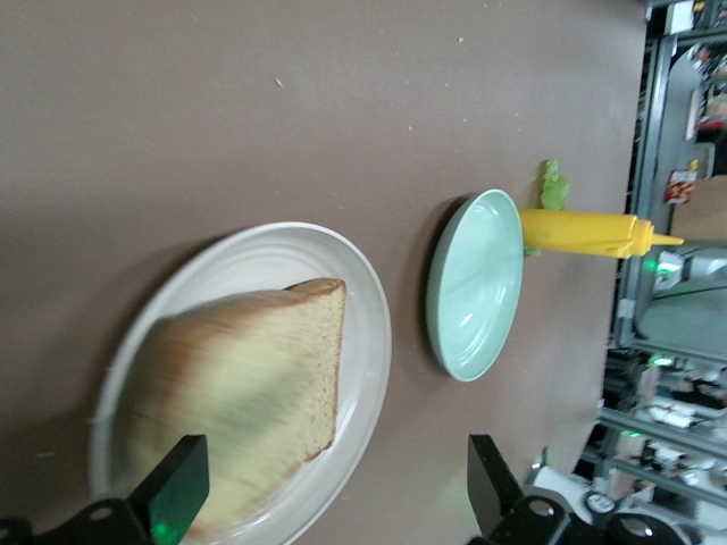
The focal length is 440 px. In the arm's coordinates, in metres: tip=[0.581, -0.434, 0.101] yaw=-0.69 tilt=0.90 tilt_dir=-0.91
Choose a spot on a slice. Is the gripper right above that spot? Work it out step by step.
Slice: at (239, 371)
Going straight down, the gripper lands at: (210, 377)
Offset right in the image ≈ 0.017 m
Offset up in the image ≈ -0.004 m
Image right, in the arm's axes = (cos(yaw), sin(yaw)) = (cos(-0.69), sin(-0.69)) = (0.771, -0.637)
Image up, in the arm's axes = (-sin(yaw), cos(yaw)) = (0.637, 0.771)
Move = offset right * image right + offset up * image up = 0.017 * (0.771, -0.637) + (-0.004) * (0.637, 0.771) = (0.011, -0.014) m
Goal = tip + move = (0.581, -0.434) + (0.011, -0.014) = (0.592, -0.448) m
Distance to move = sqrt(0.011^2 + (-0.014)^2) = 0.018 m
Lined up (within 0.02 m)? 0.018 < 0.02, so yes
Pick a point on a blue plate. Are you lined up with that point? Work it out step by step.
Blue plate: at (475, 275)
Going straight down, the gripper lands at: (210, 377)
Offset right in the image ≈ 0.337 m
Offset up in the image ≈ -0.022 m, after correcting for the viewing angle (in raw pixels, the point is above the landing spot)
Image right, in the arm's axes = (cos(yaw), sin(yaw)) = (cos(-0.69), sin(-0.69)) = (0.771, -0.637)
Image up, in the arm's axes = (-sin(yaw), cos(yaw)) = (0.637, 0.771)
Move = offset right * image right + offset up * image up = 0.337 * (0.771, -0.637) + (-0.022) * (0.637, 0.771) = (0.246, -0.232) m
Goal = tip + move = (0.581, -0.434) + (0.246, -0.232) = (0.827, -0.666) m
Distance to move = sqrt(0.246^2 + (-0.232)^2) = 0.338 m
Lined up (within 0.02 m)? 0.338 >= 0.02, so no
